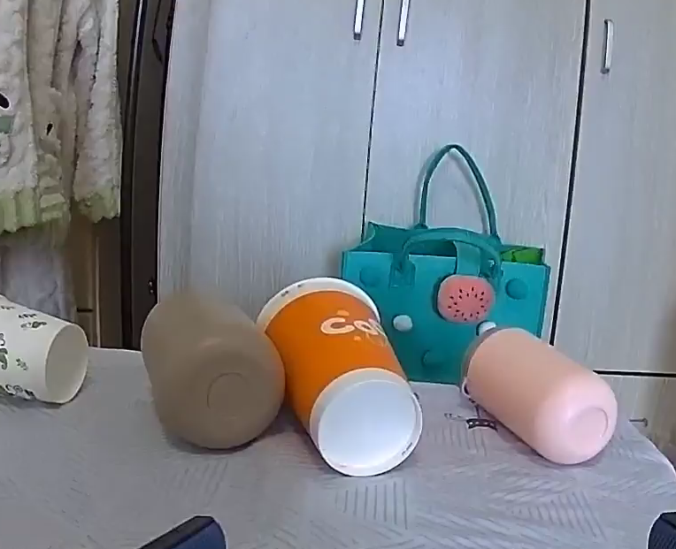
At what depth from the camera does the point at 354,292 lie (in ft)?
1.496

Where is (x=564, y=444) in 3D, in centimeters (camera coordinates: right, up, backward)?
(13.2, -9.8, -36.0)

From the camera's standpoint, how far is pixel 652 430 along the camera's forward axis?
1.180 meters

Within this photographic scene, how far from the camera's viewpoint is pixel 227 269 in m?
1.136

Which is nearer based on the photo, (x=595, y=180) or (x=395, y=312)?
(x=395, y=312)

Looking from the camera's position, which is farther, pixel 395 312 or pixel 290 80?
pixel 290 80

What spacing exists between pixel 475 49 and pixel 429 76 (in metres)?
0.093

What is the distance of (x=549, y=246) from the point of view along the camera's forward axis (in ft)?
3.672

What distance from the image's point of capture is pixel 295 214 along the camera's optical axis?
1.118m

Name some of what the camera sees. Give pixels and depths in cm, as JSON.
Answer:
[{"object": "pink cup", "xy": [542, 395], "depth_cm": 36.9}, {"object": "taupe cup", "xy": [211, 371], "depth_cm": 35.0}, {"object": "teal felt bag", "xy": [445, 305], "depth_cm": 90.1}]

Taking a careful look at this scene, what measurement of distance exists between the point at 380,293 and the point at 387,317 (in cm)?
3.7

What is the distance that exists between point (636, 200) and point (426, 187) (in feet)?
1.303

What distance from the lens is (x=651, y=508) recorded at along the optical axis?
1.048 ft

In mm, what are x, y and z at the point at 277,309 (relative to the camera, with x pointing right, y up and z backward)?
(-40, -23, -438)

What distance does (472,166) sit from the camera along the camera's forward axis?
41.24 inches

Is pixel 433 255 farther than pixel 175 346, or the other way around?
pixel 433 255

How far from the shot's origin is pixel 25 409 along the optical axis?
1.310ft

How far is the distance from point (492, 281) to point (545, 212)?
0.891 feet
